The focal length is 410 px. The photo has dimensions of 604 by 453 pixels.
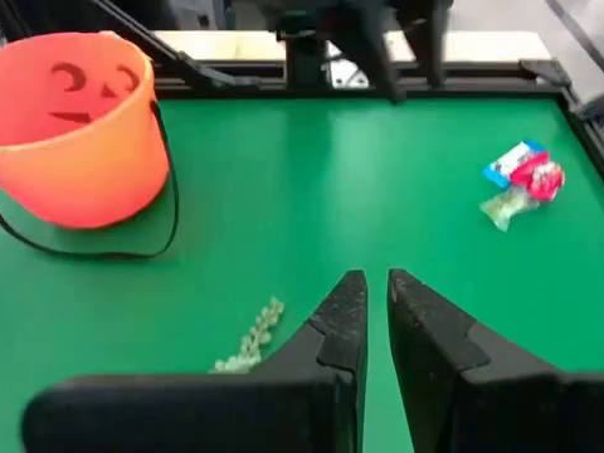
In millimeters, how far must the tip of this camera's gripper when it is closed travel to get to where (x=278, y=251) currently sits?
317

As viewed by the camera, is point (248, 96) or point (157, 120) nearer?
point (157, 120)

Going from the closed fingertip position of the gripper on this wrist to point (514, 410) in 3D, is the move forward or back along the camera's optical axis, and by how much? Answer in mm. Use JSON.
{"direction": "back", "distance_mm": 66}

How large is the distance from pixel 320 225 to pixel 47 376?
276mm

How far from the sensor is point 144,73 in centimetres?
40.2

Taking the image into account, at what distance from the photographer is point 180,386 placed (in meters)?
0.04

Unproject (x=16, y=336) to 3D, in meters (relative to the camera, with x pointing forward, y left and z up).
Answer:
(0.379, 0.250, -0.097)

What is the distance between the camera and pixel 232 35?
0.67m

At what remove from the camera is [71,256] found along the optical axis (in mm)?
427

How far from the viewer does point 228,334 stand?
0.37 meters

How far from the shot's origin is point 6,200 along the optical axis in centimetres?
47.5

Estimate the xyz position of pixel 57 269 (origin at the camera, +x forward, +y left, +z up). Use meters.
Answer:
(0.419, 0.239, -0.043)

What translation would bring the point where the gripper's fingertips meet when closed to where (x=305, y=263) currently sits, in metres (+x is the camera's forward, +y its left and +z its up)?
(0.303, 0.015, -0.019)

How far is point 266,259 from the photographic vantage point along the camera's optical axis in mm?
416

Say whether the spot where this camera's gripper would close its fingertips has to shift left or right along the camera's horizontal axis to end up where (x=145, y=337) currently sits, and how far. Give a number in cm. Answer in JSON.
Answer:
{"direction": "left", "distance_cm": 15.7}

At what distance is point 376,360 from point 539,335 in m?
0.15

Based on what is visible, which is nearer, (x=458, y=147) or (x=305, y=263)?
(x=305, y=263)

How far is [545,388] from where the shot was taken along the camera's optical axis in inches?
1.44

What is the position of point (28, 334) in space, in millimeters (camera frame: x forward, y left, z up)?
(381, 241, -95)

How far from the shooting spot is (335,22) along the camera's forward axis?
283 mm

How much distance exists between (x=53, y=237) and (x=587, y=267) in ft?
1.81

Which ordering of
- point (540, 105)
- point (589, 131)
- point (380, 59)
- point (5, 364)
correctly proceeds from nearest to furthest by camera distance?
point (380, 59) → point (5, 364) → point (589, 131) → point (540, 105)

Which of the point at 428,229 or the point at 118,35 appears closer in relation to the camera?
the point at 428,229

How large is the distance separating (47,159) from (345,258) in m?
0.27

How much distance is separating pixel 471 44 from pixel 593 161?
0.925 feet

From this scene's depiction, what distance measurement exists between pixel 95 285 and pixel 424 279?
318mm

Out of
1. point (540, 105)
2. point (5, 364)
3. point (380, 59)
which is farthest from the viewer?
point (540, 105)
